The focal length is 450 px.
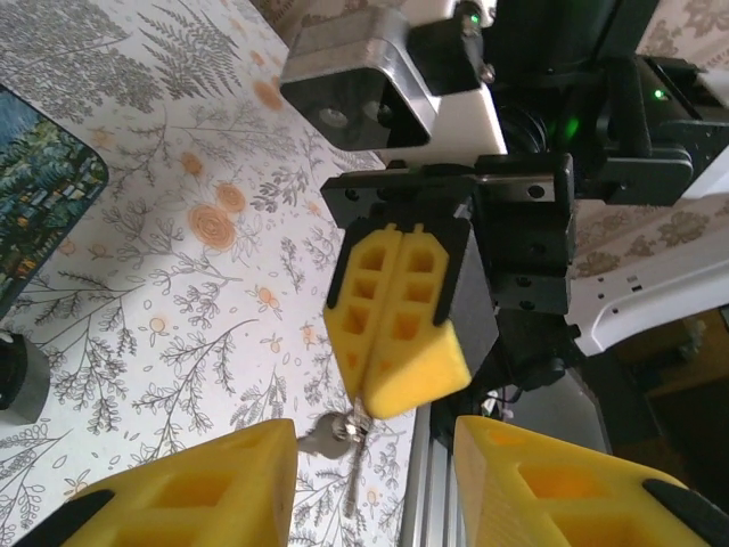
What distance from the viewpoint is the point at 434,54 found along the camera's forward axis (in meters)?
0.127

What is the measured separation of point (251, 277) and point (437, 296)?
22.7cm

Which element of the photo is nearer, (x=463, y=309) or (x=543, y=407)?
(x=463, y=309)

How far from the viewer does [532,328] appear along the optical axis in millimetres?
435

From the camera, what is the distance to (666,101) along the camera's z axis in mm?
221

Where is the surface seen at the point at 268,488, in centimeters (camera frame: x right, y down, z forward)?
(-1.6, 3.4, 7.0)

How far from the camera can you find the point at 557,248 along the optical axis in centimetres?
17.0

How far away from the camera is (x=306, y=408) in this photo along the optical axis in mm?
326

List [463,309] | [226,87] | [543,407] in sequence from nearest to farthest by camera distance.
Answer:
[463,309]
[226,87]
[543,407]

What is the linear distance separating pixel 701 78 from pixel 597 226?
1.641 feet

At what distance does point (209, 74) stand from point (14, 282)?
33.3 centimetres

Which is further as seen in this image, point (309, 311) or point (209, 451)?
point (309, 311)

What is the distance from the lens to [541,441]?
0.076 m

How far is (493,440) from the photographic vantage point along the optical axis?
0.078m

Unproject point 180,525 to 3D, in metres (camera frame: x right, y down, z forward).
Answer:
(-0.025, 0.033, 0.058)

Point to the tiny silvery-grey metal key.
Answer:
[354, 447]

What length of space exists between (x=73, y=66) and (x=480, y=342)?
32.7 cm

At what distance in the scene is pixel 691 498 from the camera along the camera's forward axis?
0.060 m
